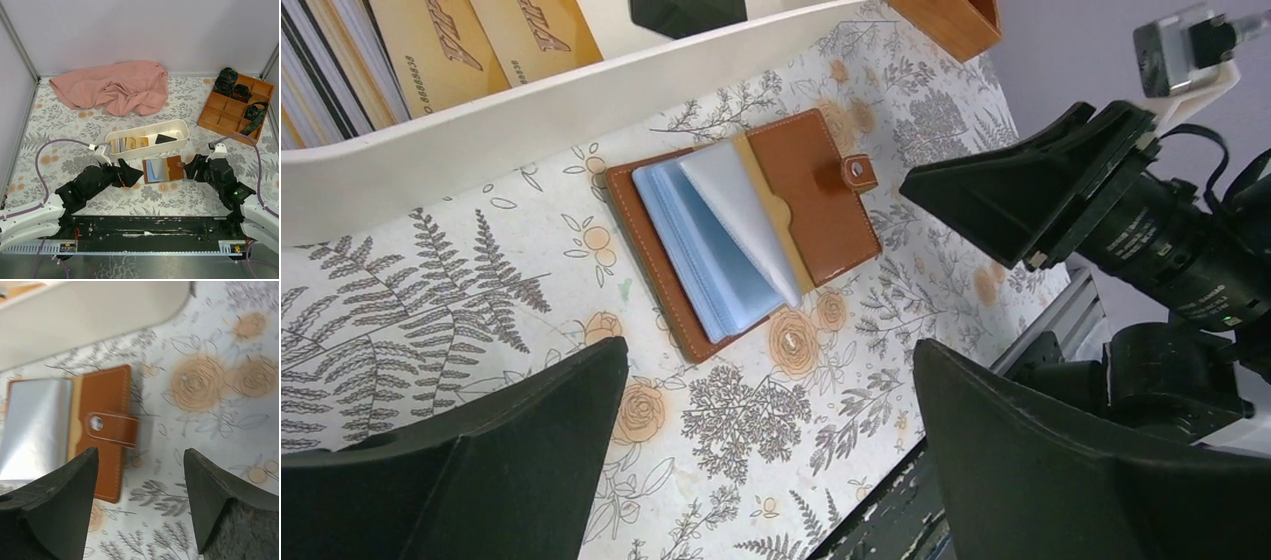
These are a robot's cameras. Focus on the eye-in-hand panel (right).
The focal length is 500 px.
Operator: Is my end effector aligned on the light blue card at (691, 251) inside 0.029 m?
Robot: no
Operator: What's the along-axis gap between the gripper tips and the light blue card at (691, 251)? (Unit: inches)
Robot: The fingertips would draw level with the light blue card at (691, 251) after a forward move of 4 in.
